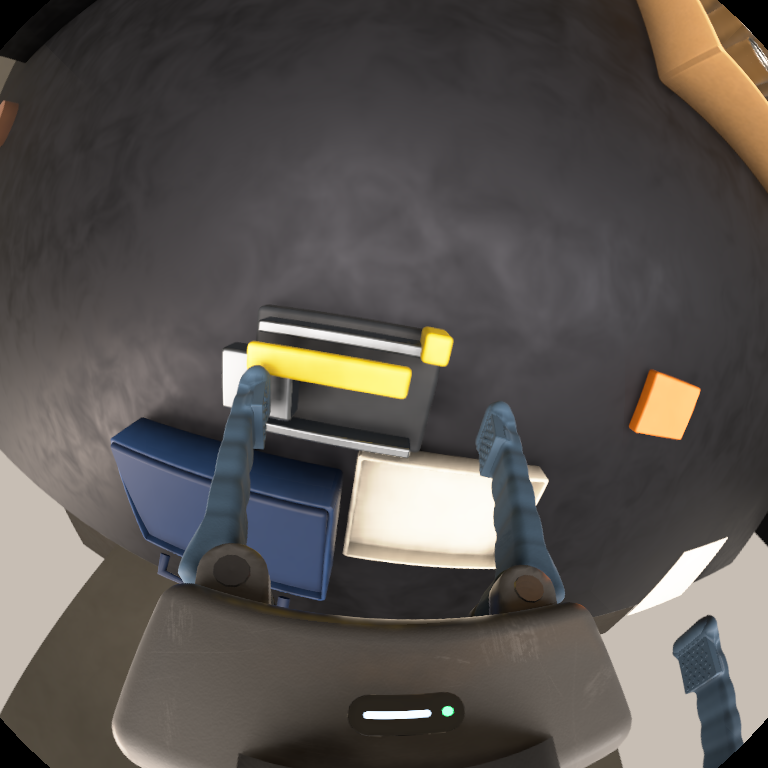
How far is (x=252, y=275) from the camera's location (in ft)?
0.654

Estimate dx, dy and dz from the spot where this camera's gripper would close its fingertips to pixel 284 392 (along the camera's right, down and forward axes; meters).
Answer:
(-0.057, -0.008, 0.002)

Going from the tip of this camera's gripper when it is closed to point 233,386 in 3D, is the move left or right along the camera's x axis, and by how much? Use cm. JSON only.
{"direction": "left", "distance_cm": 9.2}

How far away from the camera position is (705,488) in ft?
0.841

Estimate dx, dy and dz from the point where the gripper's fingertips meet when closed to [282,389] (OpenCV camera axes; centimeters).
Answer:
(-5.8, -1.0, 0.1)

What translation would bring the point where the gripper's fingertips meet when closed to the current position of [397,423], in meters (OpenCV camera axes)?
(0.013, 0.014, 0.039)

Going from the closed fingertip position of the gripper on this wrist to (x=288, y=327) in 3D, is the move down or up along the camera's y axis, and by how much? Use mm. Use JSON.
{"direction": "up", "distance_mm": 48}

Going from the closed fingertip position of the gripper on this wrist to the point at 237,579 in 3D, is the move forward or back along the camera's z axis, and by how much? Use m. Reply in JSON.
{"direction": "back", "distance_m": 0.122}

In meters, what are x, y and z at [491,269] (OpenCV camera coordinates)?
(0.074, -0.079, 0.192)

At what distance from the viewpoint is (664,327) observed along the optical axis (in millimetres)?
194

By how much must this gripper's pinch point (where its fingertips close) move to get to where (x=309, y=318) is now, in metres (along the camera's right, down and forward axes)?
(-0.045, -0.056, 0.017)

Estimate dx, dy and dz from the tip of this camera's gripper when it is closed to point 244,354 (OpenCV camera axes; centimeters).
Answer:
(-8.1, -3.1, -0.5)

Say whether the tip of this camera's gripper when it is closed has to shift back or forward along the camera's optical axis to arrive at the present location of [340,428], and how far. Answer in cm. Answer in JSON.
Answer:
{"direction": "forward", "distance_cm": 3.6}

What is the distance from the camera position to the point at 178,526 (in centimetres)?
22.9

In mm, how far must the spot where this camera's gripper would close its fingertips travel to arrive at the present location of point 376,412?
37

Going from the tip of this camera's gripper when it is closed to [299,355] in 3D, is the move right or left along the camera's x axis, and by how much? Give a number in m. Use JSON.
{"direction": "left", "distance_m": 0.043}

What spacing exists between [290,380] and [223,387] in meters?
0.048

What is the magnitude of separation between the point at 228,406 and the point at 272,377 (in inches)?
1.61

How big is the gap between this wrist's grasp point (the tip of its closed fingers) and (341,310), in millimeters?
76

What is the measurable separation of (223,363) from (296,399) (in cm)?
5.3
